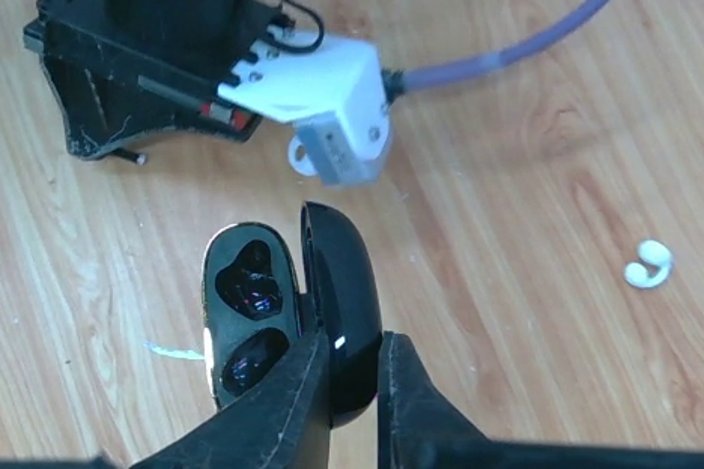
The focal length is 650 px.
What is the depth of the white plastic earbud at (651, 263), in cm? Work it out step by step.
Physical size ~ 2.8 cm
Edges: (637, 288), (662, 246)
Apparent size = sqrt((662 - 637)**2 + (288 - 246)**2) = 49 px
Distance from the camera = focal length * physical size / apparent size = 650 * 2.8 / 49 = 37.1 cm
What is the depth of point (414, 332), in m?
0.36
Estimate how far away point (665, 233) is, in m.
0.37
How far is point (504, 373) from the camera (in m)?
0.35
